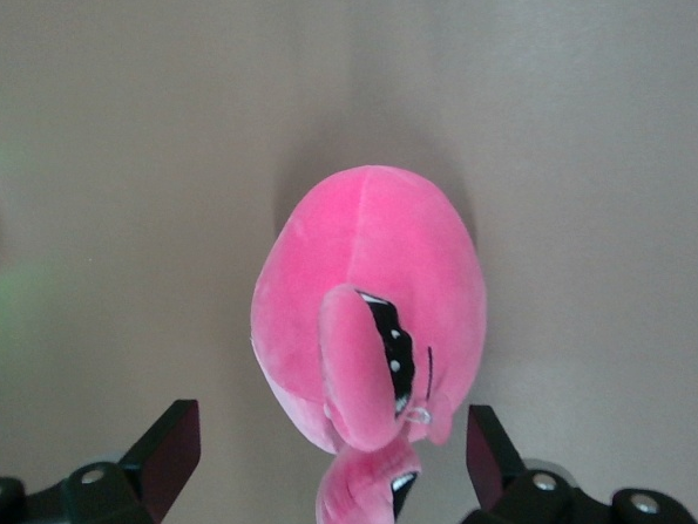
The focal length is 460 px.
### Point to a pink toy, then give the depth in centimetres.
column 365, row 326, 16.1 centimetres

### Can you see whether the surface at column 265, row 278 or the surface at column 284, row 69 is farther from the camera?
The surface at column 284, row 69.

### Which is nearer in depth, the surface at column 569, row 356 or the surface at column 271, row 510?
The surface at column 569, row 356.

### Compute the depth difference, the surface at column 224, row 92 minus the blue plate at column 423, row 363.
Not in the image.

